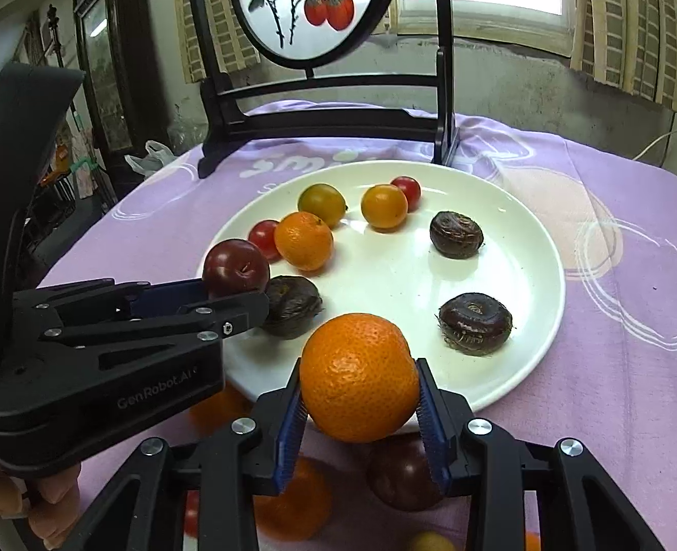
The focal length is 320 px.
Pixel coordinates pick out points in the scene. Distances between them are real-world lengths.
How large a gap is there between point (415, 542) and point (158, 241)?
35.8 centimetres

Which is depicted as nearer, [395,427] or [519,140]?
[395,427]

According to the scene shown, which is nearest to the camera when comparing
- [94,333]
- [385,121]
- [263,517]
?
[94,333]

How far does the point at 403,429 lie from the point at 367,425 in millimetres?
38

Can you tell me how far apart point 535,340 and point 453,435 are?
0.104 m

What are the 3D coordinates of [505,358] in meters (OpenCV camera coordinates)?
(0.091, 0.045, 0.151)

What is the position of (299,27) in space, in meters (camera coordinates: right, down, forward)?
(-0.055, -0.306, 0.301)

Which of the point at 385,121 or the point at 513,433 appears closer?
the point at 513,433

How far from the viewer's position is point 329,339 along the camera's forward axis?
0.338ft

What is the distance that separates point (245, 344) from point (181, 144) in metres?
1.475

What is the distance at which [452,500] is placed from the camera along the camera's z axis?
0.119 metres

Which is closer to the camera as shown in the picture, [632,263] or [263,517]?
[263,517]

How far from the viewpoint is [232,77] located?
1060 millimetres

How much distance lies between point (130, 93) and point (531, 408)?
1645mm

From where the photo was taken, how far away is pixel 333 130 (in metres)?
0.387

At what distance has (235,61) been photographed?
2.917 feet

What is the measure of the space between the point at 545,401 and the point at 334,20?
39.4 cm

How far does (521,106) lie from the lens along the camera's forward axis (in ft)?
2.390

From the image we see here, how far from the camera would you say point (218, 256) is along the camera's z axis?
15.9 cm

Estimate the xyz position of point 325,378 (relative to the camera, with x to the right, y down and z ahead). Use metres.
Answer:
(-0.004, 0.032, 0.094)

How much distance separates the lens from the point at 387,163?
0.972 feet

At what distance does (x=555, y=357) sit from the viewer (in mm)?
160

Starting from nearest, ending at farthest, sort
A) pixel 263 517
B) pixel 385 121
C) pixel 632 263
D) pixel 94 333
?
pixel 94 333 < pixel 263 517 < pixel 632 263 < pixel 385 121
